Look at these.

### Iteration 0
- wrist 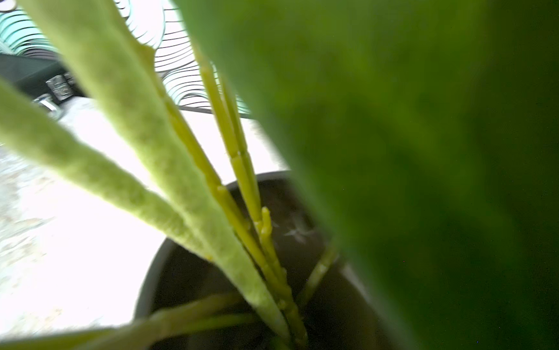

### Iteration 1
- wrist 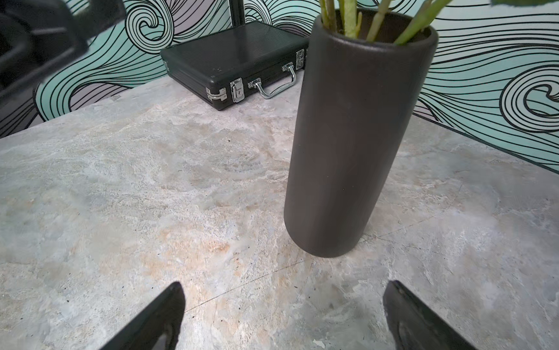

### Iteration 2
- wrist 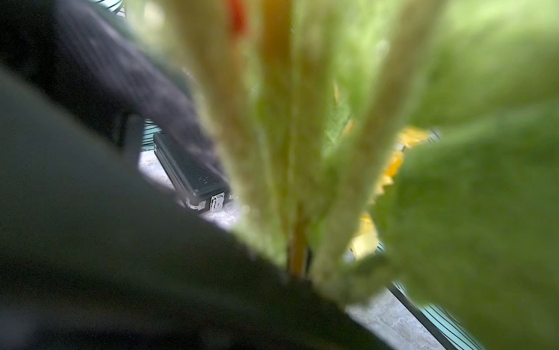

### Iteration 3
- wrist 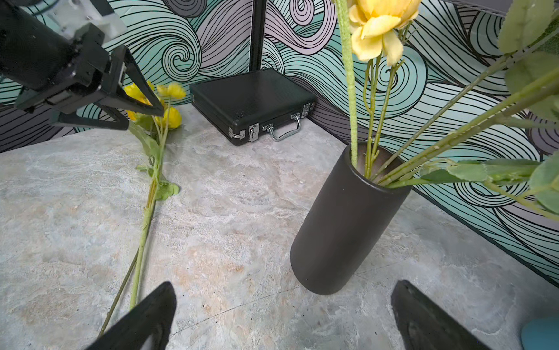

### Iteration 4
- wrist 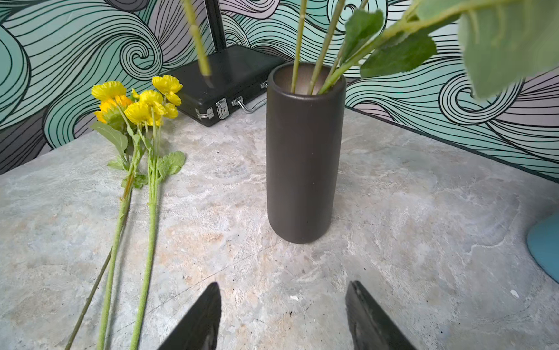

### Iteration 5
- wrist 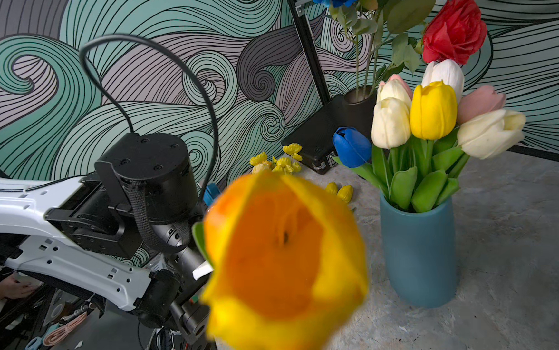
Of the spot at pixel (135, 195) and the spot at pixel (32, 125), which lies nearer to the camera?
the spot at pixel (135, 195)
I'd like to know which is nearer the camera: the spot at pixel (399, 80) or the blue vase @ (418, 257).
the spot at pixel (399, 80)
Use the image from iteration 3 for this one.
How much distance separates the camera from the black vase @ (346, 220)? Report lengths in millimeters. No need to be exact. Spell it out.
two hundred thirty-seven millimetres
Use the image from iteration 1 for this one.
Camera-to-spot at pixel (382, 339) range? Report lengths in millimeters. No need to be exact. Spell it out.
two hundred twelve millimetres
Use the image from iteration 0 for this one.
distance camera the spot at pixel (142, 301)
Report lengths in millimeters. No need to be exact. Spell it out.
seventy millimetres
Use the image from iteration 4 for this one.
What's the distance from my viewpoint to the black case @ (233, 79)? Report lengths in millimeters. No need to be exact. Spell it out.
five hundred forty-seven millimetres
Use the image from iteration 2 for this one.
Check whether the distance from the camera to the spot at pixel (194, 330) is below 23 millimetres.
no
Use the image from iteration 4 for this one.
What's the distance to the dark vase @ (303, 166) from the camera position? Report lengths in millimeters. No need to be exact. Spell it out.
two hundred thirty-three millimetres
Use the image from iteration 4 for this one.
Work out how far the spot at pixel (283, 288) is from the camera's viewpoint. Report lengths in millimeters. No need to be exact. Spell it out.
two hundred eighty-seven millimetres
